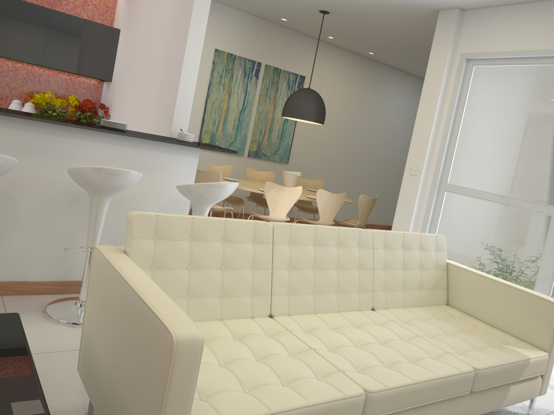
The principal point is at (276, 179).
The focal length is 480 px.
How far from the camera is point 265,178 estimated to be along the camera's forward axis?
285 inches

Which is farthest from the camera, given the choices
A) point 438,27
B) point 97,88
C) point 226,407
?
point 97,88

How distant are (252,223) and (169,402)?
46.7 inches

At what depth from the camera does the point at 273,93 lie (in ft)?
25.5

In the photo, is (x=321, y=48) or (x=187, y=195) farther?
(x=321, y=48)

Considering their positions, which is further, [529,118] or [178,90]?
[529,118]

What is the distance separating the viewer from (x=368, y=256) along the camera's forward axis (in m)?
3.00

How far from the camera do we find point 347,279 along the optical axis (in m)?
2.87

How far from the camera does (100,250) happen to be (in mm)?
2104

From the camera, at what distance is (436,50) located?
214 inches

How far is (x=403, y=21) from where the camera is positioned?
6.17 metres

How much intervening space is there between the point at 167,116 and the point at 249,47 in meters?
3.38

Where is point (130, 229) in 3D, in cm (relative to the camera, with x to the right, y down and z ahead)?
(-66, 23, 214)

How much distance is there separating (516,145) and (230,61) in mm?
4234

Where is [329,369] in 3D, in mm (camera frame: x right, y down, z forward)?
(228, 824, 2075)

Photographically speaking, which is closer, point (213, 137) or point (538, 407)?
point (538, 407)

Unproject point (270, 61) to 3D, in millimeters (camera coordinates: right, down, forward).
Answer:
(-100, -1882, 7670)

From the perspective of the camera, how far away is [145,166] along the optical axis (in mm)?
3596

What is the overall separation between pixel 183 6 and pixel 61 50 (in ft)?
6.77

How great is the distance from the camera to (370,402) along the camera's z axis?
76.9 inches

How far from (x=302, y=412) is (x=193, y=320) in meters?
0.74

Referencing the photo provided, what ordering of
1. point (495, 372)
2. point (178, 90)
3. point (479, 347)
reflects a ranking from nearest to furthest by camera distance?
1. point (495, 372)
2. point (479, 347)
3. point (178, 90)

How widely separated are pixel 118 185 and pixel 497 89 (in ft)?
12.9
